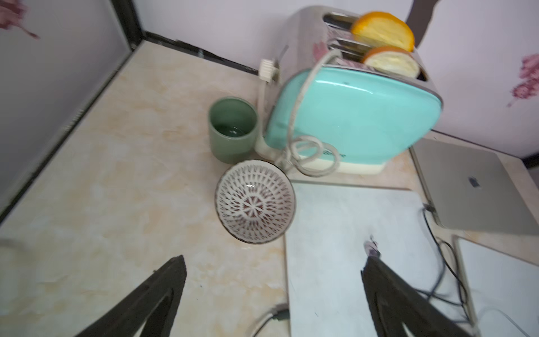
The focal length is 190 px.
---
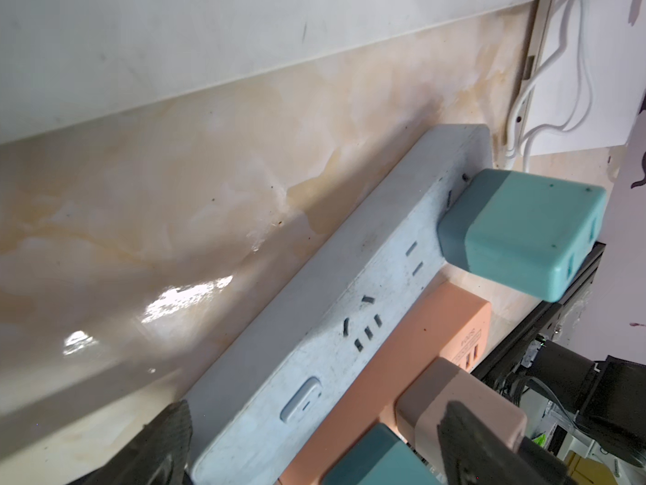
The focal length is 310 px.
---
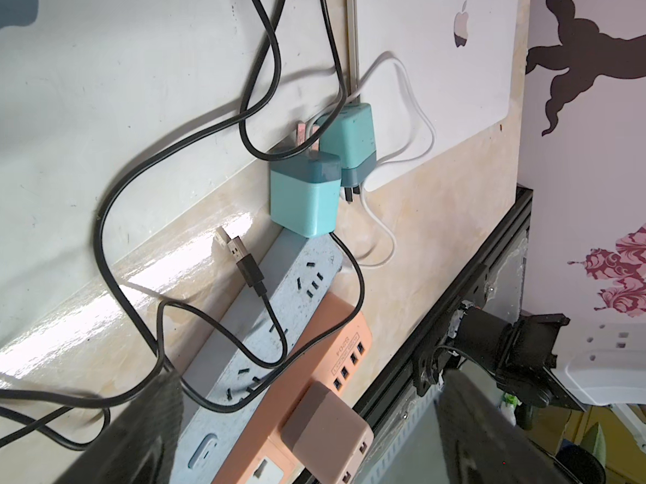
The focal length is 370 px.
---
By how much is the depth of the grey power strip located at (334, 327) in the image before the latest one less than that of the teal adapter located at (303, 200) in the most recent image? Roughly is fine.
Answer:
10 centimeters
